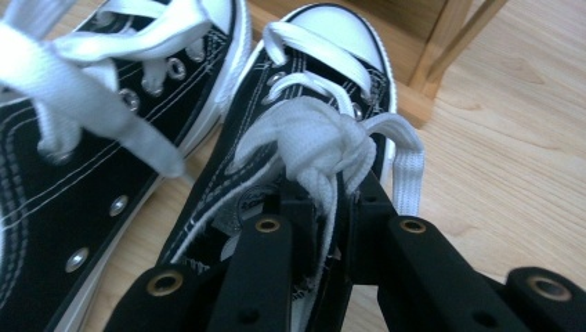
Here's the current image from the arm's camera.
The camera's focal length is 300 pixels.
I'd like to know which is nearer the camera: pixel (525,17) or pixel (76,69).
Pixel (76,69).
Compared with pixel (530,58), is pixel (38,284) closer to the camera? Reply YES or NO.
YES.
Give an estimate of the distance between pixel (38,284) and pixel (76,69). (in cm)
6.5 cm.
